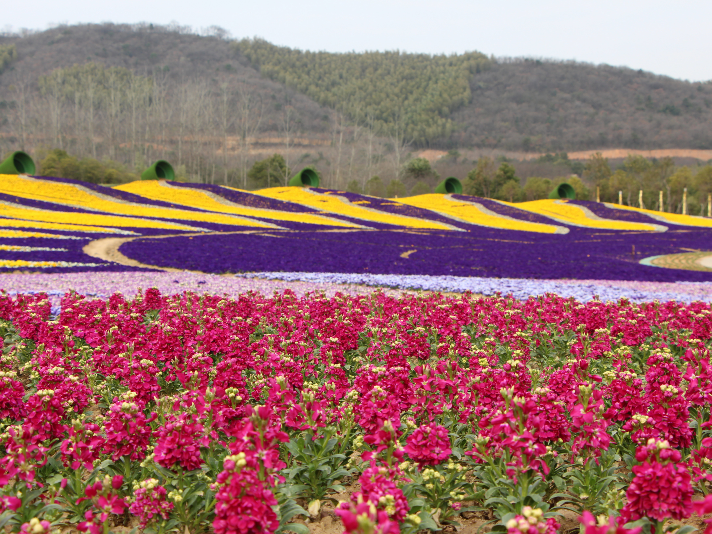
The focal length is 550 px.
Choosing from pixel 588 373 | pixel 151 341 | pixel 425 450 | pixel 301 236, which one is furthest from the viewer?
pixel 301 236

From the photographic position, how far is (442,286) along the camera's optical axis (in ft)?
45.7

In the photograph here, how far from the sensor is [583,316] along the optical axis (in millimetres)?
7457

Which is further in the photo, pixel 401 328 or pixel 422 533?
pixel 401 328

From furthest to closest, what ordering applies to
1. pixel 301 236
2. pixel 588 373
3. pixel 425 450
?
1. pixel 301 236
2. pixel 588 373
3. pixel 425 450

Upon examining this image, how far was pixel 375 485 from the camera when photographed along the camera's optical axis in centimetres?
274

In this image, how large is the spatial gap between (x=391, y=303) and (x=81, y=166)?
50.8 m

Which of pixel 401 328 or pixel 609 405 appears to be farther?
pixel 401 328

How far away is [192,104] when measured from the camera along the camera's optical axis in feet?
257

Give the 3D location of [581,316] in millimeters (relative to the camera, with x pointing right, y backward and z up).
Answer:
(3097, -7469, -683)

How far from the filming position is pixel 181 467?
3430 mm

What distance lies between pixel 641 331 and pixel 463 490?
403 centimetres

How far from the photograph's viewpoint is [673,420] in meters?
3.58

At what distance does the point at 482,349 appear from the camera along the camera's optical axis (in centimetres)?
623

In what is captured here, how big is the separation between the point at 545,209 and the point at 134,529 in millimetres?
54779

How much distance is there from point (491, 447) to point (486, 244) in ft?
79.8

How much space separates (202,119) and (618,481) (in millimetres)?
81905

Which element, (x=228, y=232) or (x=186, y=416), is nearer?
(x=186, y=416)

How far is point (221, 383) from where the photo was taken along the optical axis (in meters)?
4.41

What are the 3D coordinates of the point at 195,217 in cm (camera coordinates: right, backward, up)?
(-1070, -3643, 329)

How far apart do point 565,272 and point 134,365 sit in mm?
14840

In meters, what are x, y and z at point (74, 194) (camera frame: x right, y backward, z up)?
(-21.03, -40.88, 5.39)

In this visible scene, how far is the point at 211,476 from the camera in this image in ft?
12.5
